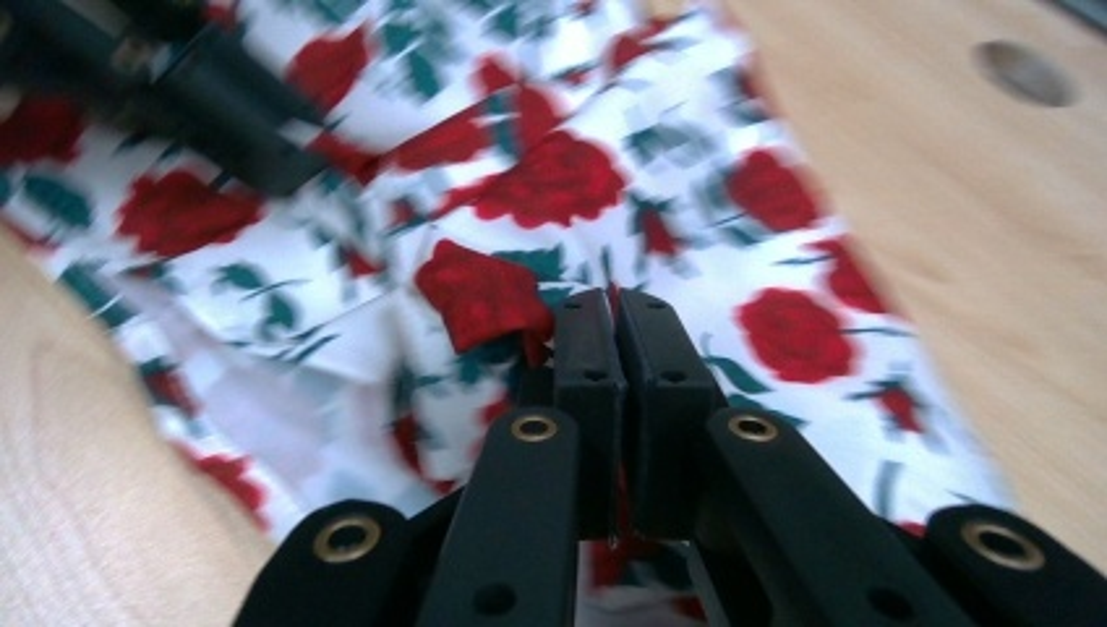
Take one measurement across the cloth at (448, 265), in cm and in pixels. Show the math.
True size: about 22.7 cm
Endpoints: (52, 275), (851, 255)
Size in the image = sqrt((851 - 52)^2 + (275 - 255)^2) = 799 px
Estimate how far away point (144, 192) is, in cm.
15.3
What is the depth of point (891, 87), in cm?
25.3
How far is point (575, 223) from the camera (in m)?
0.159
